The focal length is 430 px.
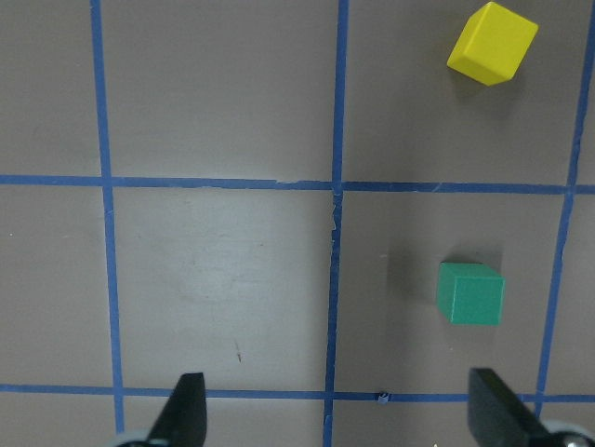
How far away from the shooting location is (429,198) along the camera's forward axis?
17.74 inches

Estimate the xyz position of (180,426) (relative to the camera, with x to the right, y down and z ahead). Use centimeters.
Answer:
(-3.2, 5.4, 11.6)

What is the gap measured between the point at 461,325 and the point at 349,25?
336mm

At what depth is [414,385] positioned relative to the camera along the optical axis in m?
0.49

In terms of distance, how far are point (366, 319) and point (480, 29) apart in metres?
0.30

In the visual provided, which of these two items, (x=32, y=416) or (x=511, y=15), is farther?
(x=32, y=416)

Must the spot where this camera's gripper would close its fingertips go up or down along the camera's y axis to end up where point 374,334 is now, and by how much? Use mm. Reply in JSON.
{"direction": "down", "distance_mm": 64}

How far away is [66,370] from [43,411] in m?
0.06

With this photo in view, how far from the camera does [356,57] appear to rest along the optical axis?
16.69 inches

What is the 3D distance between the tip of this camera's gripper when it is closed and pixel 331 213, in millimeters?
302

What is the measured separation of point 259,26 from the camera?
16.49 inches

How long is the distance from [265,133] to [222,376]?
27.5cm

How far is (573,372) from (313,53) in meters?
0.45

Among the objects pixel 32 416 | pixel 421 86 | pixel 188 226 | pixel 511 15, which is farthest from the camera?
pixel 32 416

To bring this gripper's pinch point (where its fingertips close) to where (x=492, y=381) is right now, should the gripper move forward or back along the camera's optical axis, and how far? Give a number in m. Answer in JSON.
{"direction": "back", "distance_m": 0.028}

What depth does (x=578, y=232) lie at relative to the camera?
45.7cm

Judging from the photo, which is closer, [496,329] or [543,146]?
[543,146]

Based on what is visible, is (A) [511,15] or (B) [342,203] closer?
(A) [511,15]

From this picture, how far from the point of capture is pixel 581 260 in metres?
0.46

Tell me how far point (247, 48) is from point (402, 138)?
177 millimetres

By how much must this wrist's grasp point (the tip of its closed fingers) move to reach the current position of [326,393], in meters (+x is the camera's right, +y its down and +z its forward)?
(0.018, 0.135, 0.333)

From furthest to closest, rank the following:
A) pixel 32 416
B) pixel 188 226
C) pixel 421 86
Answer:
pixel 32 416
pixel 188 226
pixel 421 86

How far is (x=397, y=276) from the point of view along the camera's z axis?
1.530 feet

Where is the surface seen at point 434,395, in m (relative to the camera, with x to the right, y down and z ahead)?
(0.154, 0.194, 0.493)

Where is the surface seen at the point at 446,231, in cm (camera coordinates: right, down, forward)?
(15.5, 0.7, 45.7)

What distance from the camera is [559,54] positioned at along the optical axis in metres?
0.42

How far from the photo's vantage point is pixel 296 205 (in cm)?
45.2
